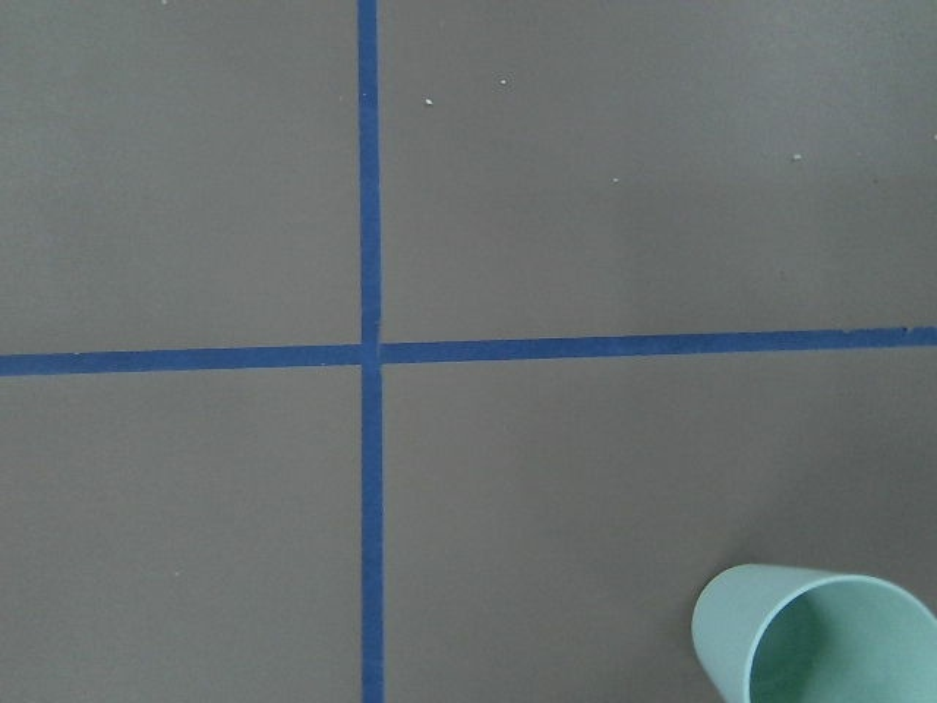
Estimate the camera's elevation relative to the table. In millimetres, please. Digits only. 327
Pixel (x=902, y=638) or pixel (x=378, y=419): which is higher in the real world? pixel (x=902, y=638)
